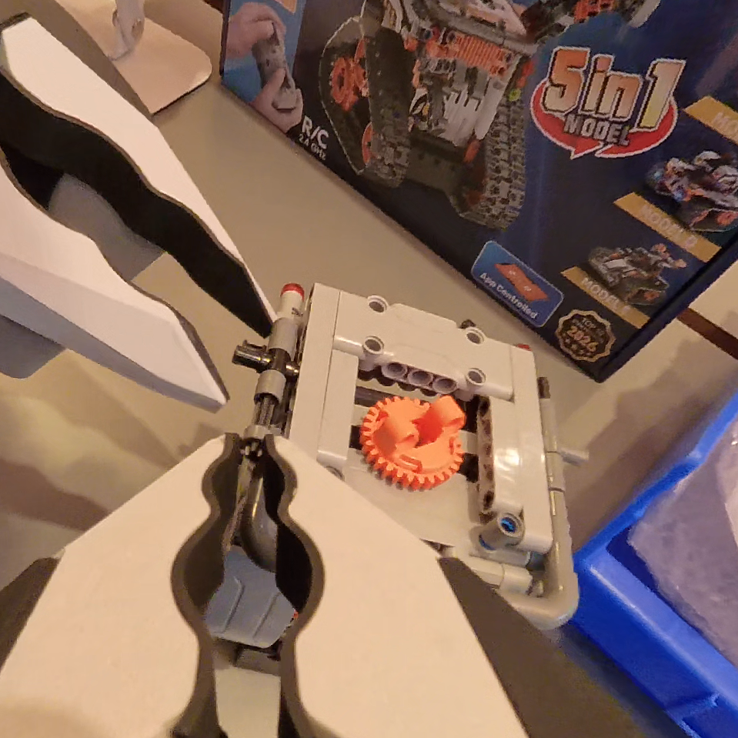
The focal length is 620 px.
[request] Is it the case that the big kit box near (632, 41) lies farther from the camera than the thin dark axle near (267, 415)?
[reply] Yes
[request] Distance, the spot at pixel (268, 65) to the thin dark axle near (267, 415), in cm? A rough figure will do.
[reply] 33 cm
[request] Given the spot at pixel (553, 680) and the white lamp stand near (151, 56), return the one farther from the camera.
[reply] The white lamp stand near (151, 56)
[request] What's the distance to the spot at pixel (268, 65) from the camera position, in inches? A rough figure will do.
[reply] 17 in
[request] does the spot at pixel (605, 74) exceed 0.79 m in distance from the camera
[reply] No
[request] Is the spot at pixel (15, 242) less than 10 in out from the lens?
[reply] Yes
